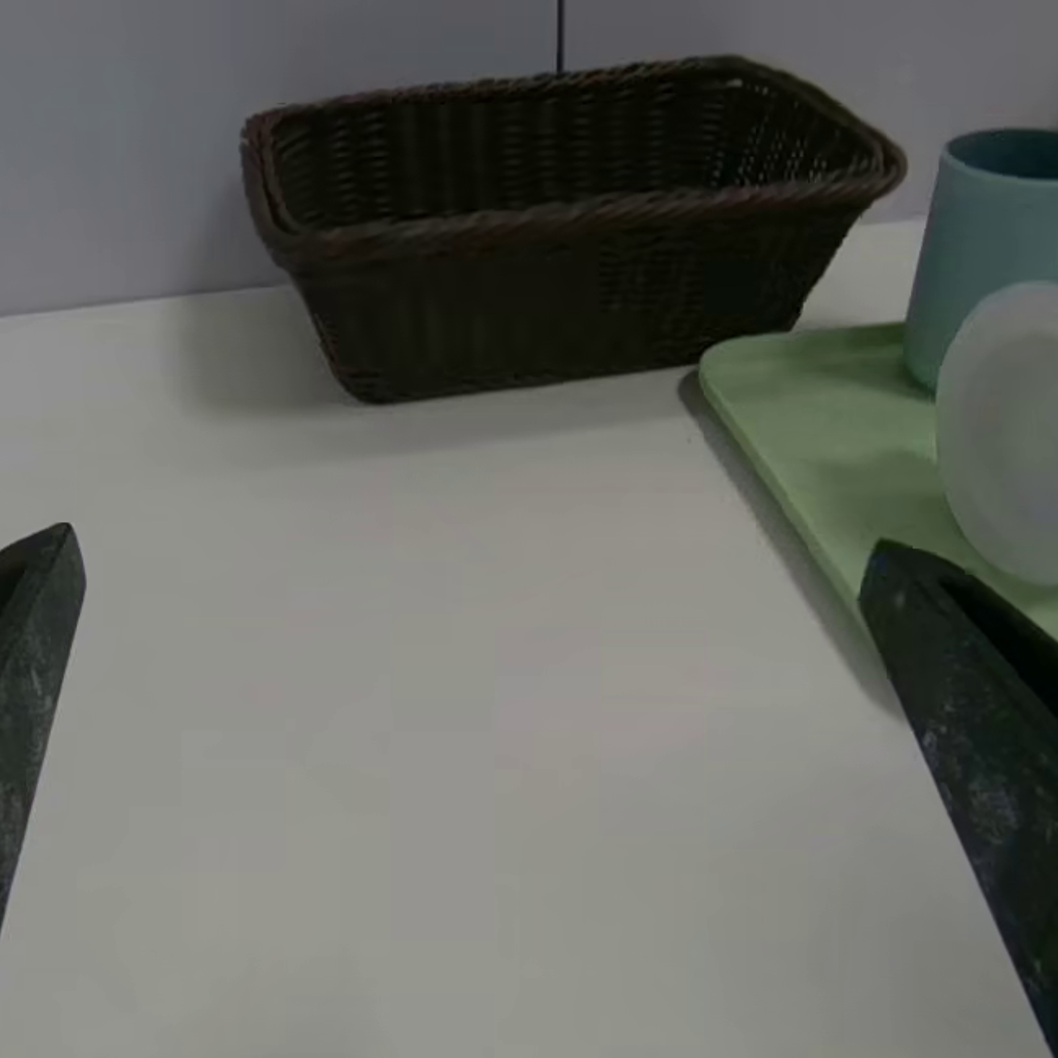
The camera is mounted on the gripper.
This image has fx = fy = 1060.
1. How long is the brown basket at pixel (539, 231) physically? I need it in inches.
Around 10.6 in long.
